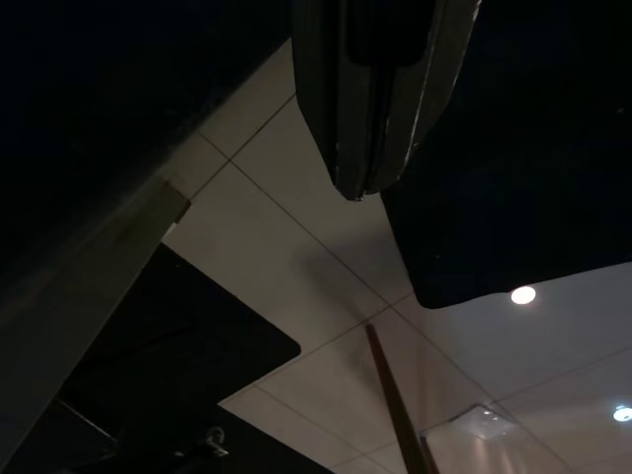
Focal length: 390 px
> Let me know the depth of the spot at (448, 349).
96.3 cm
> Determine whether the spot at (301, 264) is located at a distance greater than 60 cm from the camera.
yep
> I want to know how far the spot at (581, 360) is from the camera.
96.1 cm
> Depth check: which is nearer the camera, the spot at (237, 241) or the spot at (491, 362)?
the spot at (237, 241)
> How far from the camera would you say the spot at (408, 424) is?
83.2 cm
> How far from the camera would you say the spot at (390, 279) is?
86.3 cm
